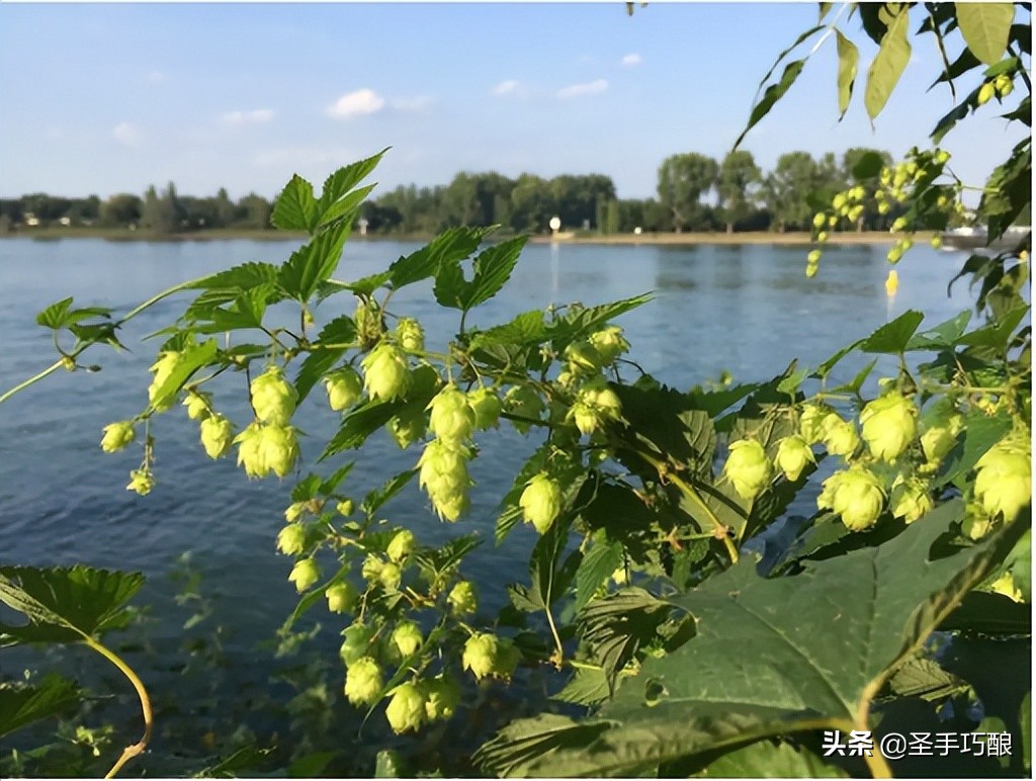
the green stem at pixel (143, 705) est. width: 0.5 centimetres
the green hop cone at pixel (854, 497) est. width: 2.9 centimetres
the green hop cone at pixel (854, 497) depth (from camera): 45.4 centimetres
